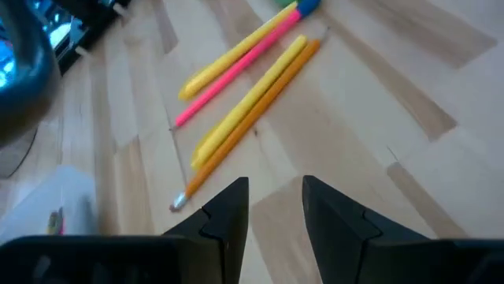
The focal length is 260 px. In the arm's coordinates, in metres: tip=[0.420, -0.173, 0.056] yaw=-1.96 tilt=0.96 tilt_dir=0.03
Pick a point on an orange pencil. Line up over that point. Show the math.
Orange pencil: pixel (250, 123)
Where the gripper would land: (318, 215)
Offset right in the picture: about -0.043 m
Offset up in the picture: about 0.074 m
Picture right, in the arm's axes = (cos(yaw), sin(yaw)) = (cos(-1.96), sin(-1.96)) = (-0.379, -0.925)
Picture up, in the arm's axes = (-sin(yaw), cos(yaw)) = (0.925, -0.379)
Move = offset right * picture right + offset up * picture up = -0.043 * (-0.379, -0.925) + 0.074 * (0.925, -0.379) = (0.085, 0.012) m
New position = tip + move = (0.420, -0.173) + (0.085, 0.012) = (0.505, -0.161) m
Length of the move = sqrt(0.085^2 + 0.012^2) = 0.086 m
Lined up before the move (within 0.02 m)? 0.086 >= 0.02, so no
